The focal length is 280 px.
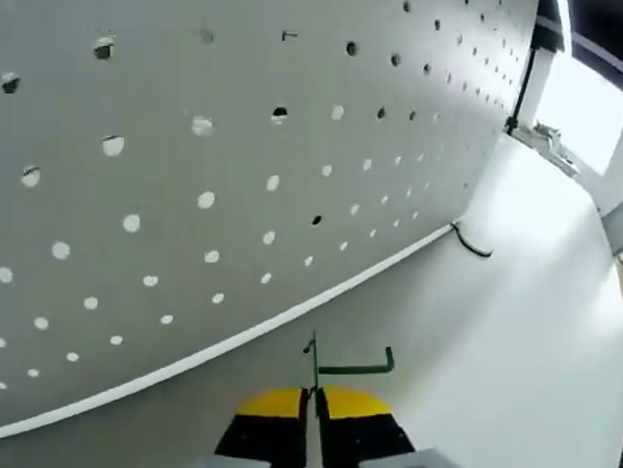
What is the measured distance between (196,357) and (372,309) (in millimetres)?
123

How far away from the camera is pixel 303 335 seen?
0.552 ft

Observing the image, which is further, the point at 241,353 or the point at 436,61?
the point at 241,353

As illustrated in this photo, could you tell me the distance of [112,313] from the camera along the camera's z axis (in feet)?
0.284

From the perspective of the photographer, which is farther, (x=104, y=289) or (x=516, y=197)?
(x=516, y=197)

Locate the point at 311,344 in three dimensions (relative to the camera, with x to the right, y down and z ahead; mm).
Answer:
(0, 69, 164)

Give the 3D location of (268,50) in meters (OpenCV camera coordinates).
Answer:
(-0.013, -0.055, 0.069)

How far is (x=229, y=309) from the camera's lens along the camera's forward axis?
0.134m

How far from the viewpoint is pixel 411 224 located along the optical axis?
0.213 metres

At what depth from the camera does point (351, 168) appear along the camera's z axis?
0.126 metres

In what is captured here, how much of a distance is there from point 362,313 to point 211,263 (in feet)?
0.394

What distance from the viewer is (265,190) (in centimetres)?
10.3

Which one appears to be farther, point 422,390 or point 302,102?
point 422,390

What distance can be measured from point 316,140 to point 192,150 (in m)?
0.048

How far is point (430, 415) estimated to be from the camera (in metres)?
0.132

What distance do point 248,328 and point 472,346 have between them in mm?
165

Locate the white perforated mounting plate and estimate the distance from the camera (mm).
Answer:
(190, 123), 70 mm

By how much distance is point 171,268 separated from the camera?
0.096 metres

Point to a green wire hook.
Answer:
[351, 369]
